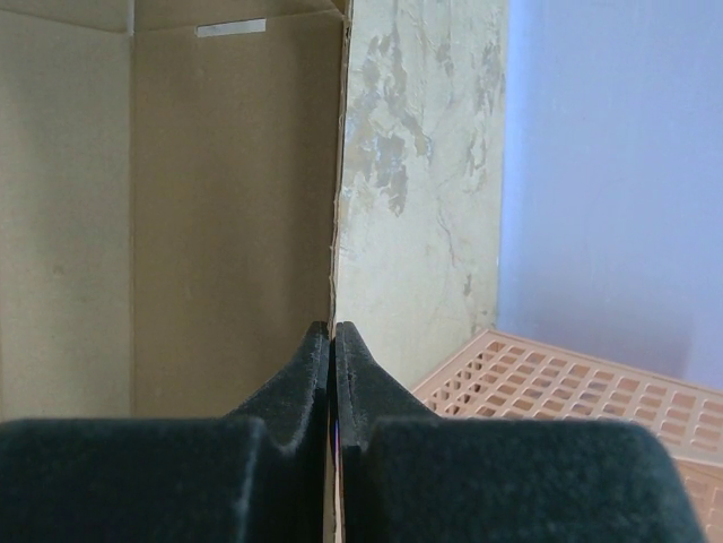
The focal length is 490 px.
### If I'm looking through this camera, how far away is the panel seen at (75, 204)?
7.7 inches

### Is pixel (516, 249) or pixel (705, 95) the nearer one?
pixel (705, 95)

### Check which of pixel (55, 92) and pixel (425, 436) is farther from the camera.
pixel (55, 92)

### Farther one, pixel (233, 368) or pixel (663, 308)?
pixel (663, 308)

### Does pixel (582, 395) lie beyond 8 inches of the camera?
yep

